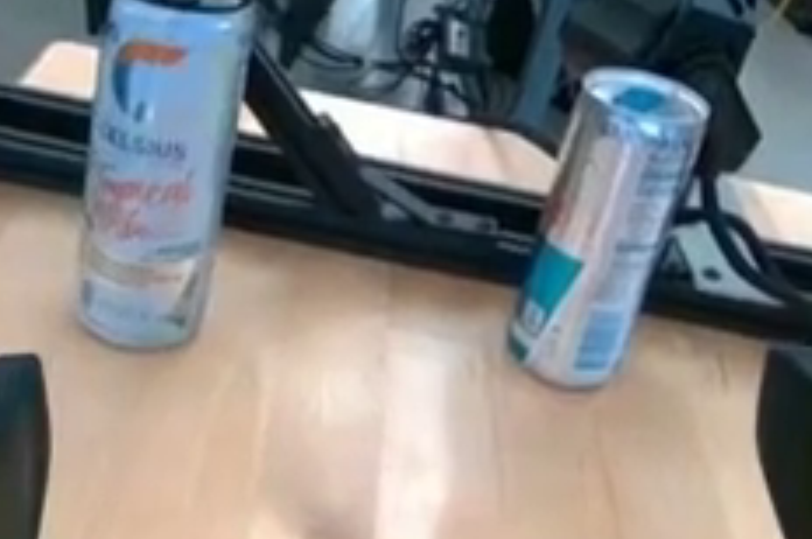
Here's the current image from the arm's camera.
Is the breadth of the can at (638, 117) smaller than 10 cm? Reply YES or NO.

YES

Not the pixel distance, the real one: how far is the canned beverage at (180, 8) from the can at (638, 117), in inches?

7 in

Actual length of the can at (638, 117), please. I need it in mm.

141 mm

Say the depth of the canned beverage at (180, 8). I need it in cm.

42 cm

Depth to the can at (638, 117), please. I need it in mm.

459 mm

